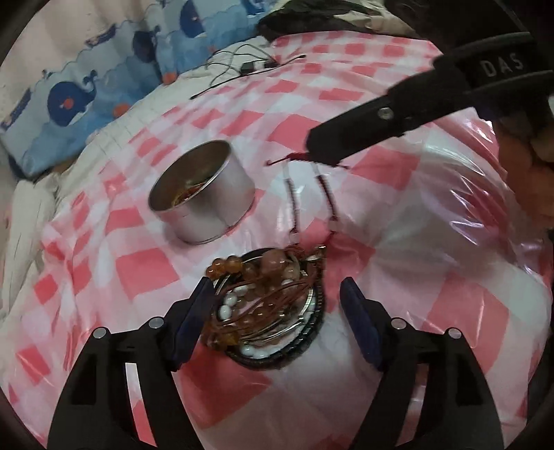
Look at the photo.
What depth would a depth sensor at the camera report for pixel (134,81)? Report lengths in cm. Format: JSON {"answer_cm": 67.4}
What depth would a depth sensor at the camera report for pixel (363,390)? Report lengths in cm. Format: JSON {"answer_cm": 8.3}
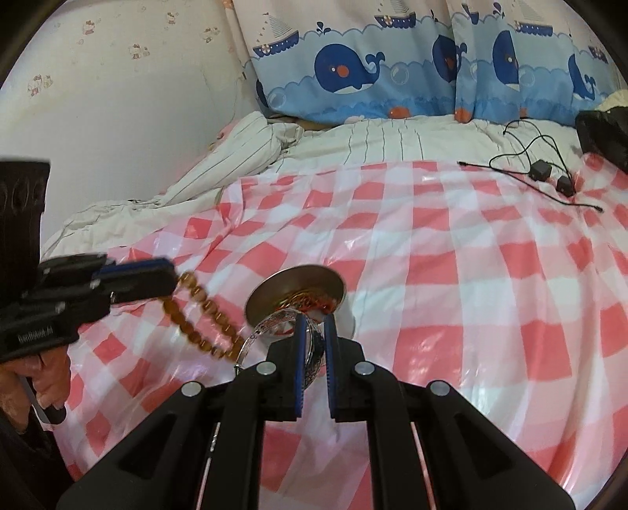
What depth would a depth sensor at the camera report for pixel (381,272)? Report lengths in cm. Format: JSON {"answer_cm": 27.2}
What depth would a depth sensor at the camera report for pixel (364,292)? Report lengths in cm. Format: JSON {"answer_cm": 25.9}
